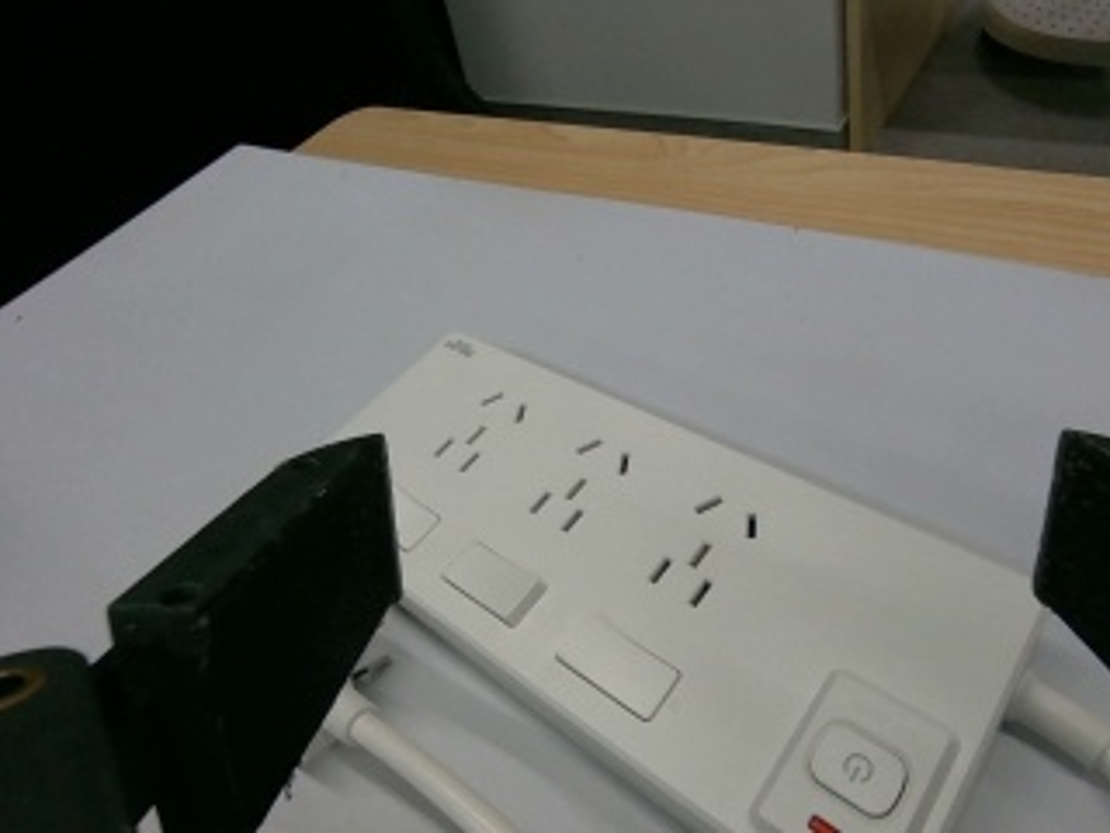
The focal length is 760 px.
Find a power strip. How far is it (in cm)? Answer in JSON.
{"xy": [761, 643], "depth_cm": 17.7}
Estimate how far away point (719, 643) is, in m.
0.179
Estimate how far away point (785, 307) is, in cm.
29.2
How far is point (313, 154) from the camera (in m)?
0.526
